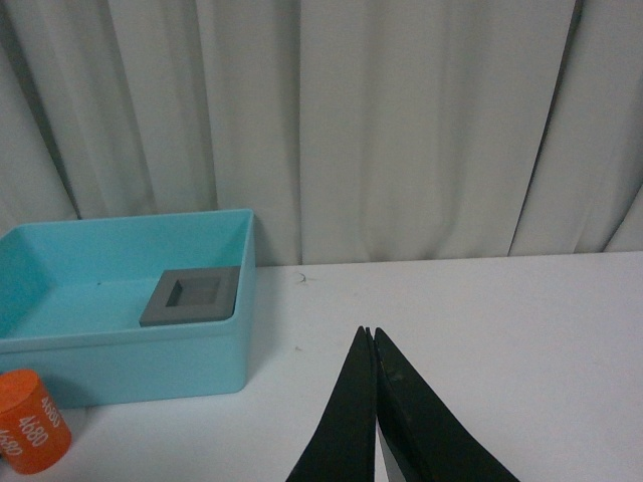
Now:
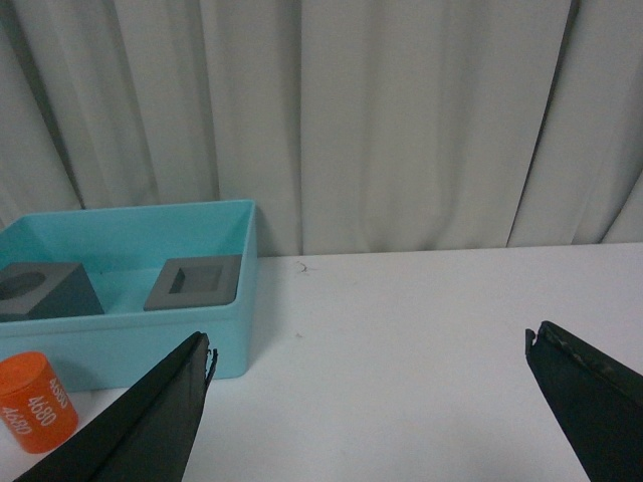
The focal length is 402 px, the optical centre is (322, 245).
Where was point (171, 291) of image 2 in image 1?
[168, 304]
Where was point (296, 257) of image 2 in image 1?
[295, 267]
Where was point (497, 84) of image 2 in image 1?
[499, 93]
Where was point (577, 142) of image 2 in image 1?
[579, 150]
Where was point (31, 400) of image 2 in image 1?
[22, 420]
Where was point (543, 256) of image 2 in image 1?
[545, 265]
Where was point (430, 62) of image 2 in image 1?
[431, 71]
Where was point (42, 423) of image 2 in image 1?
[33, 443]
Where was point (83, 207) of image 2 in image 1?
[79, 218]
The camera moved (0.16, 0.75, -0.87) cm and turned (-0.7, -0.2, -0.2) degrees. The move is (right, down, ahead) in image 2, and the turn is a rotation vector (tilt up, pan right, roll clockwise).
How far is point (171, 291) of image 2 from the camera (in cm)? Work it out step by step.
Match in image 1: (168, 304)
Lens distortion: small
With the camera's turn undone = (168, 304) rotated by (0.7, 0.2, 0.2) degrees = (170, 298)
Disparity in y = 298 - 291 = 7 px, too small to triangulate
Estimated depth ≈ 41.6 cm
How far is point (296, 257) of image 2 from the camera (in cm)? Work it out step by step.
Match in image 1: (295, 267)
Lens distortion: small
With the camera's turn undone = (295, 267) rotated by (0.7, 0.2, 0.2) degrees = (296, 262)
Disparity in y = 262 - 257 = 5 px, too small to triangulate
Estimated depth ≈ 61.7 cm
